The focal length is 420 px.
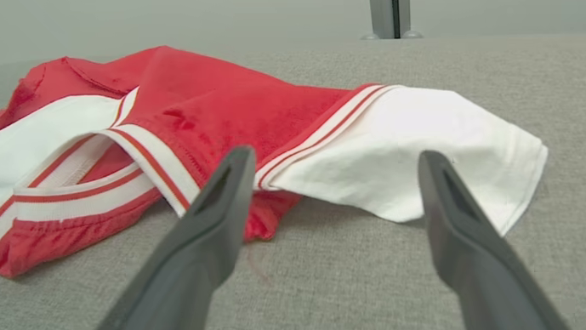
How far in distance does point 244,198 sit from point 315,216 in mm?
127

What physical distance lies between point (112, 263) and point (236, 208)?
16.4 centimetres

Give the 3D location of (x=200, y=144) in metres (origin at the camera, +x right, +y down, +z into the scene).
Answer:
(-0.049, -0.011, 0.229)

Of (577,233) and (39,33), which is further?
(39,33)

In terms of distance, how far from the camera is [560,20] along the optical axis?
58.6 cm

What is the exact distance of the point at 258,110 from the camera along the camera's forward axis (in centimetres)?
23.7

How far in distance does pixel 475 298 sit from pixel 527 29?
2.229ft

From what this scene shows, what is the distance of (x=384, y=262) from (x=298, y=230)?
4.7cm

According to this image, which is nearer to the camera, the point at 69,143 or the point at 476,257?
the point at 476,257

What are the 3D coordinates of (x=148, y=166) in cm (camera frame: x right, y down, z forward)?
(-7.2, 0.0, 22.0)

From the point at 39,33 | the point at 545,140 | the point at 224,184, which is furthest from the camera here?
the point at 39,33

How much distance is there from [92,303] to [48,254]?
40 millimetres

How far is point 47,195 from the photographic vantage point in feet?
0.77

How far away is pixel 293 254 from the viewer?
0.679 ft

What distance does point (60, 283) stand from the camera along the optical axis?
228mm

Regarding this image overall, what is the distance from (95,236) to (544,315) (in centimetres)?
22.9

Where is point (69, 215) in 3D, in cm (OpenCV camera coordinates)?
(-11.7, 2.6, 23.4)

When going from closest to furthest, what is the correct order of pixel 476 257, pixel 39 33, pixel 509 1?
pixel 476 257 → pixel 509 1 → pixel 39 33

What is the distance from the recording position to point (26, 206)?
0.762 ft

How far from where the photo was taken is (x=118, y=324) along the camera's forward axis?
67 millimetres

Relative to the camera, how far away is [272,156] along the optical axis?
0.695 ft

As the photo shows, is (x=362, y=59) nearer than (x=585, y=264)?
No

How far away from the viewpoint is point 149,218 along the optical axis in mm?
249
